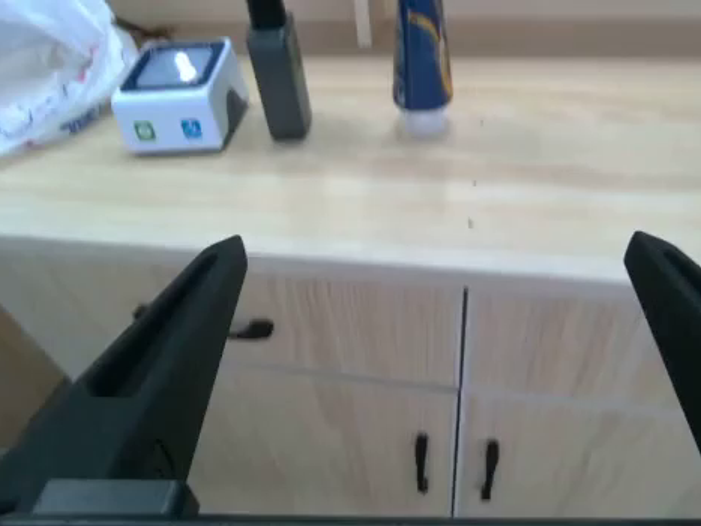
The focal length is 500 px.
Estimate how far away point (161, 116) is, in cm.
45.3
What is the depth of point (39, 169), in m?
0.479
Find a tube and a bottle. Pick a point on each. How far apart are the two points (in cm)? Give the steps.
Tube: pixel (421, 60), depth ~ 40.9 cm
Bottle: pixel (278, 83), depth ~ 44.2 cm
Offset in the image plane ~ 12.6 cm
Depth offset = 44.2 - 40.9 = 3.3 cm
Distance = sqrt(offset in the image plane**2 + depth offset**2) = sqrt(12.6**2 + 3.3**2) = 13.0 cm
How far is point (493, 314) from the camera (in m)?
0.375
